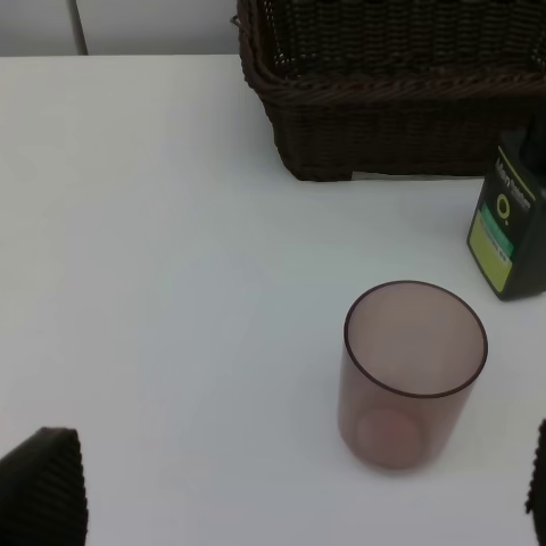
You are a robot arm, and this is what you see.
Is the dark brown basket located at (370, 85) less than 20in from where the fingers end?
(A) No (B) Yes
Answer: B
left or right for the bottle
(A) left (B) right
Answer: B
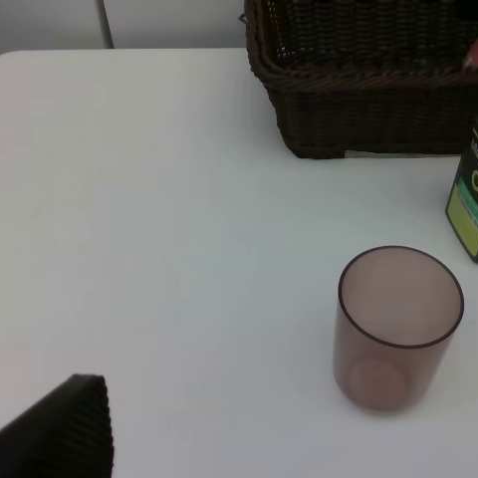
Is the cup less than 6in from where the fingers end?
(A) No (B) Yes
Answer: A
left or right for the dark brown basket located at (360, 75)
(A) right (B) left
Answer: A
